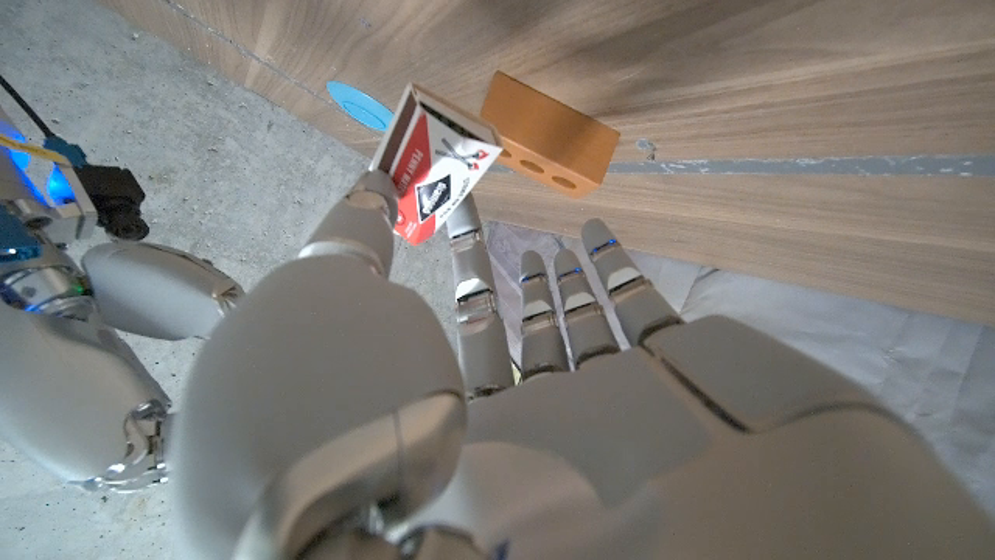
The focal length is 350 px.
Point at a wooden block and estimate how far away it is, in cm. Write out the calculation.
Pixel: (562, 145)
Edges: (482, 108), (606, 171)
Size in the image = √((606 - 482)² + (171 - 108)²) = 139 px
Real size ≈ 9.9 cm
Depth = focal length · real size / size in the image = 350 · 9.9 / 139 = 24.9 cm
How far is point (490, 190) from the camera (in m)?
0.578
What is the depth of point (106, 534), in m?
0.622
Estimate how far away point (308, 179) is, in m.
0.707
